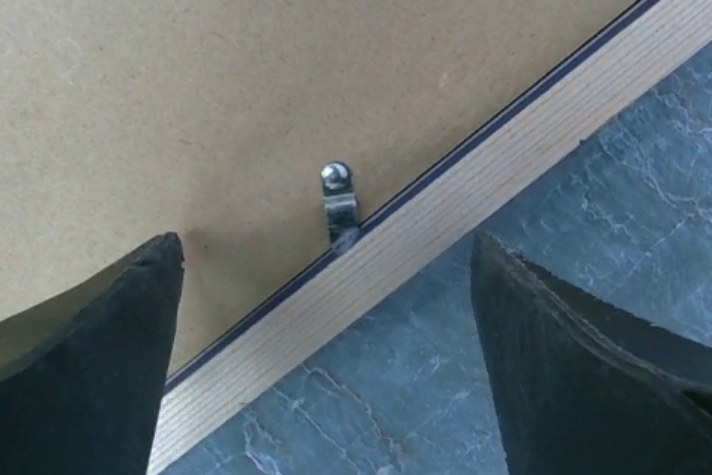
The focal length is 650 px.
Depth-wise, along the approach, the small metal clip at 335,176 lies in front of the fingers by 1.7 centimeters.
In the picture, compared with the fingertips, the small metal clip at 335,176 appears higher.
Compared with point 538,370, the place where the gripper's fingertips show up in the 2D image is higher.
